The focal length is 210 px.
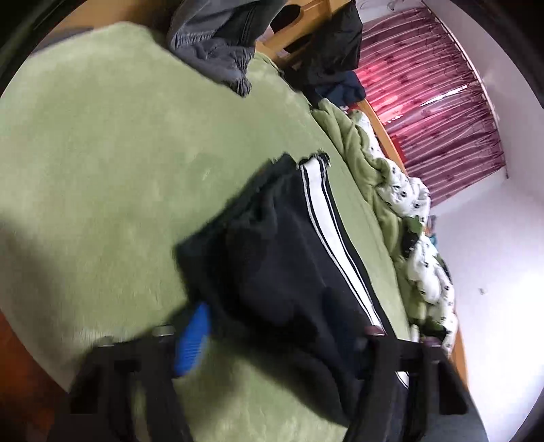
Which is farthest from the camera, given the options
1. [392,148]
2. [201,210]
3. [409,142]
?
[409,142]

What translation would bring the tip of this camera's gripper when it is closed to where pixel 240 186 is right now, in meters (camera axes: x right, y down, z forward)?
(-0.023, -0.077, 0.041)

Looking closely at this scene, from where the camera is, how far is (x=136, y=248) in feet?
0.27

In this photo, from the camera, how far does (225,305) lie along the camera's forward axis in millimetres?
103

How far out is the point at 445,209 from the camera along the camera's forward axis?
2.10 meters

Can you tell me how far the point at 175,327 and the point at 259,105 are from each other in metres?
0.34

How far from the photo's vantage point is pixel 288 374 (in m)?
0.12

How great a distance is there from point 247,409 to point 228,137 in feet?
0.72

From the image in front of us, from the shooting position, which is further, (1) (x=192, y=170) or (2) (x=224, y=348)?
(1) (x=192, y=170)

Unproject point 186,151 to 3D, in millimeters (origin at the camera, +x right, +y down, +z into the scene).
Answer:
(-57, -59, 130)

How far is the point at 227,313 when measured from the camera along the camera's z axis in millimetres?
102

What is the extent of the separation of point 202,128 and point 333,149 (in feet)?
2.11

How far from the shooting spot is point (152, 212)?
0.10m

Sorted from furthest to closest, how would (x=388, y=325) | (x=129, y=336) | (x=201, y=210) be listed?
(x=388, y=325) > (x=201, y=210) > (x=129, y=336)

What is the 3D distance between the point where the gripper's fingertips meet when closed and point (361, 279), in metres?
0.21

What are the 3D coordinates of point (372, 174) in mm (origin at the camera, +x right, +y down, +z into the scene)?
(422, -251, 744)

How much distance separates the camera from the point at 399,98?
63.36 inches

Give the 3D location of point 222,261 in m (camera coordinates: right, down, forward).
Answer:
(-0.025, 0.014, 0.114)

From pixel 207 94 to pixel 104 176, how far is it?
0.17 meters

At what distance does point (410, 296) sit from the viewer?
32.37 inches

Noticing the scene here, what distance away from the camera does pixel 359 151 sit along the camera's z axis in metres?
0.72

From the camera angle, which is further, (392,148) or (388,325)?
(392,148)

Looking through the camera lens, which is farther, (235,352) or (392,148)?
(392,148)

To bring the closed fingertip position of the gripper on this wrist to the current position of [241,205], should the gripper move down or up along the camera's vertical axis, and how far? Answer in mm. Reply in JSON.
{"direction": "up", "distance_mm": 57}

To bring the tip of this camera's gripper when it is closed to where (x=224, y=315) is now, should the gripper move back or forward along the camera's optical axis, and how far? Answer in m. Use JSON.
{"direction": "back", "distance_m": 0.029}

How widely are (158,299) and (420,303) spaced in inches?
43.22
